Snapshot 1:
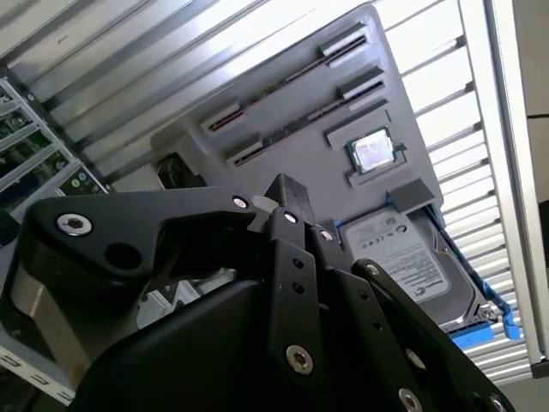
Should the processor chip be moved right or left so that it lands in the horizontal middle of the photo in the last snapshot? left
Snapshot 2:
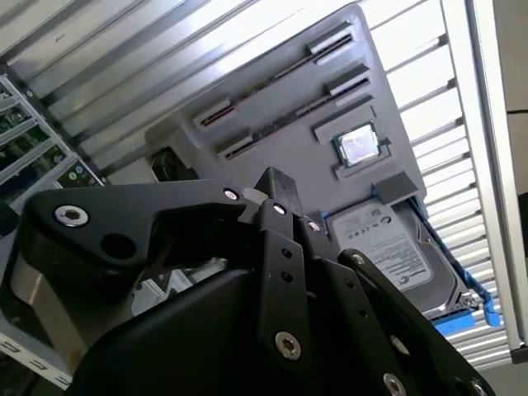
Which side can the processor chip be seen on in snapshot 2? right
